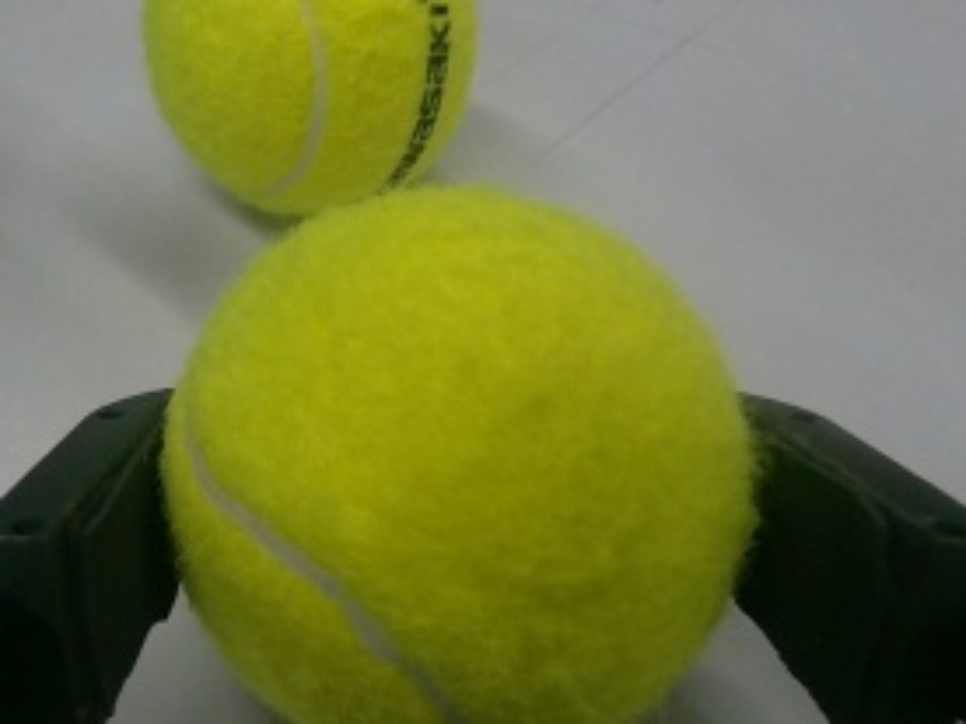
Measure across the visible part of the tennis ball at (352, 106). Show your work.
Actual span ≈ 5.9 cm
Opposite edges: (159, 106), (463, 106)
Apparent span = 463 - 159 = 304 px
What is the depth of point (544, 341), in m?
0.061
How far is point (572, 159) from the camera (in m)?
0.181
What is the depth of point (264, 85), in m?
0.130
